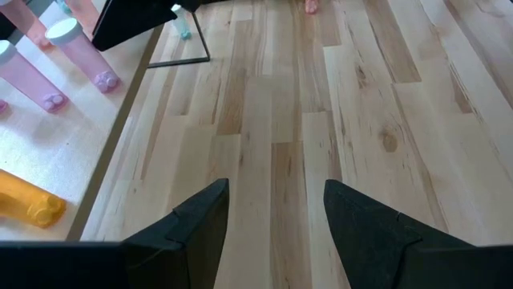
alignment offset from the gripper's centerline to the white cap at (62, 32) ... left by 0.169 m; up by 0.071 m
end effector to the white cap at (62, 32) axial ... 0.130 m
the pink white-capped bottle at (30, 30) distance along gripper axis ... 0.231 m
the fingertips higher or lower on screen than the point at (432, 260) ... higher
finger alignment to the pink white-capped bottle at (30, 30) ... left by 0.277 m; up by 0.080 m
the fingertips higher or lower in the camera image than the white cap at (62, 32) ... lower
